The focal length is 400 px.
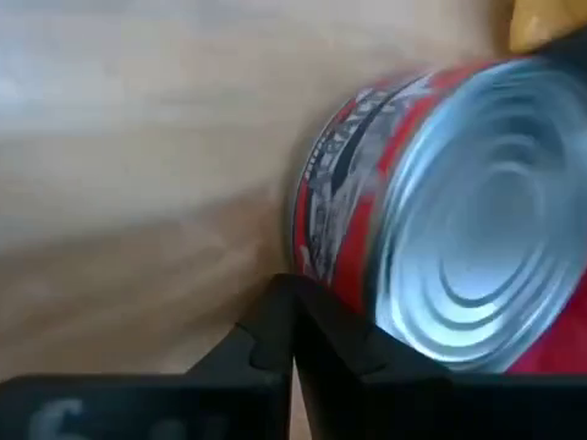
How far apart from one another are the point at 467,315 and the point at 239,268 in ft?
0.205

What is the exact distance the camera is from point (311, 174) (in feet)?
0.351

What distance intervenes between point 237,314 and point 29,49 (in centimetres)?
7.6

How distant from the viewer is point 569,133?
4.30 inches

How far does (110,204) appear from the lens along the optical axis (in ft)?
0.265

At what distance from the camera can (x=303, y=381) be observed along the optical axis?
0.293 ft

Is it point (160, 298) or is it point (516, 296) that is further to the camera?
point (516, 296)

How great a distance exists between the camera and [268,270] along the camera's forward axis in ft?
0.369

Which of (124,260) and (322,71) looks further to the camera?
(322,71)

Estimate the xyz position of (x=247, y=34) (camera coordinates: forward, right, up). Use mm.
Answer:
(103, -12, 49)

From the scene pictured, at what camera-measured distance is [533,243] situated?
0.386 feet

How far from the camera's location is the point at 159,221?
0.291 ft

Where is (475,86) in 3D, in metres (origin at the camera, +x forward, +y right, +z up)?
(0.090, 0.040, 0.029)

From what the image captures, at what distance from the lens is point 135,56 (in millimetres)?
83

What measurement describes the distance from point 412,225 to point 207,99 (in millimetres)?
57

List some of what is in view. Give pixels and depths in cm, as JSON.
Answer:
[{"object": "red label", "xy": [357, 183], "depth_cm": 9.3}]
